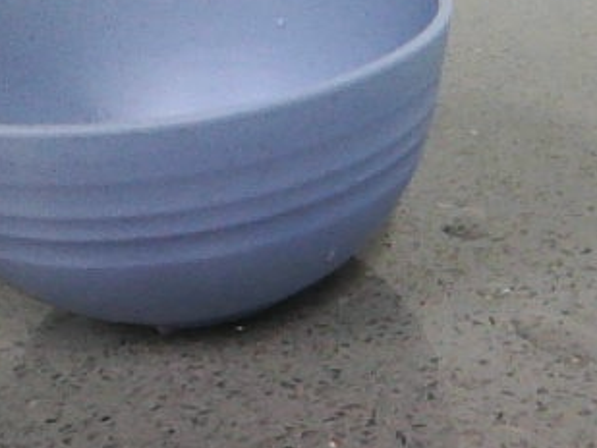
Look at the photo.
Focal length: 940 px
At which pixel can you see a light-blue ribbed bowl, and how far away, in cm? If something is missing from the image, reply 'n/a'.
163,136, 18.1 centimetres
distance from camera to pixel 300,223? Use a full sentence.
Pixel 300,223 lies at roughly 20.9 centimetres from the camera.
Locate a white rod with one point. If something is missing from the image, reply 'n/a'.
n/a
